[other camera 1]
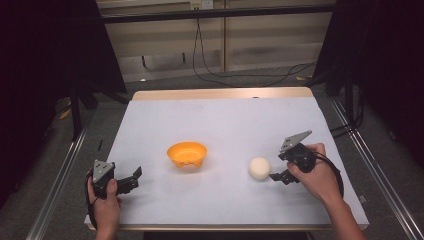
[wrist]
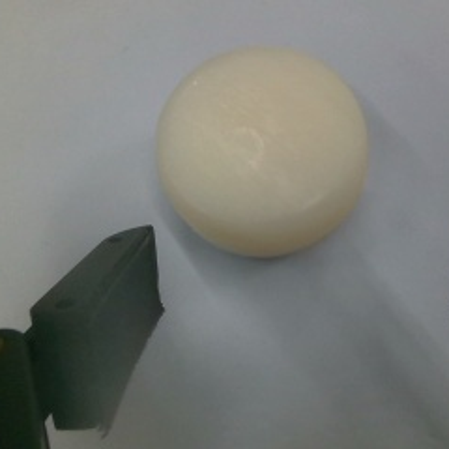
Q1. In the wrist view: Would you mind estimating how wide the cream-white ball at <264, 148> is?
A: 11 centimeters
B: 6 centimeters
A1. B

